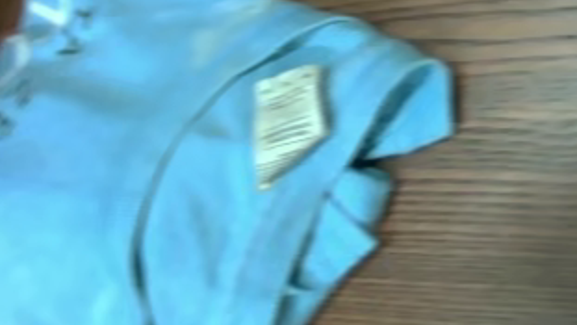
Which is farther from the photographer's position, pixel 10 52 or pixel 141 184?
pixel 10 52

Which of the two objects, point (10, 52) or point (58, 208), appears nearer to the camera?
point (58, 208)

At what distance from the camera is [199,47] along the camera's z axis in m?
0.248

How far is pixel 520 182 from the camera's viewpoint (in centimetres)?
21.2

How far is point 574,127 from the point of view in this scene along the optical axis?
0.201 meters

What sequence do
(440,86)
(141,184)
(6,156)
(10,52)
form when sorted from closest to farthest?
(440,86), (141,184), (6,156), (10,52)

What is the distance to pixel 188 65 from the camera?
0.247 meters

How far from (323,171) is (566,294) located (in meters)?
0.100

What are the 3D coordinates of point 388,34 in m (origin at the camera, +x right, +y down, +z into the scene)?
(0.040, -0.051, 0.235)

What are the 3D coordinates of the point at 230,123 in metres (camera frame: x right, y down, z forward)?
(-0.020, -0.015, 0.232)

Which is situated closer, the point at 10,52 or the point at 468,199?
the point at 468,199

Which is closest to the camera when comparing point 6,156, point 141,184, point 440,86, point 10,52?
point 440,86

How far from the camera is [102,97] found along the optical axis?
25.9cm

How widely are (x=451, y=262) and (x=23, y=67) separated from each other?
0.668 ft

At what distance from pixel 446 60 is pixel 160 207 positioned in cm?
12.2

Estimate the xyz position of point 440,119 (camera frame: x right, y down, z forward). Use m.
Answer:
(0.056, -0.016, 0.216)

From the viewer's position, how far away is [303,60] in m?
0.225

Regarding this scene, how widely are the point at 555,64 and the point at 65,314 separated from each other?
220 millimetres

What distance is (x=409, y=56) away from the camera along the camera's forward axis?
0.694ft

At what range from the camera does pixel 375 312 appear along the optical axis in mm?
246

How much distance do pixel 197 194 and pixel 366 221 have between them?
64 millimetres

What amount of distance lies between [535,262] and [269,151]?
0.347 ft

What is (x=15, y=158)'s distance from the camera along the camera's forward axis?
26.6cm
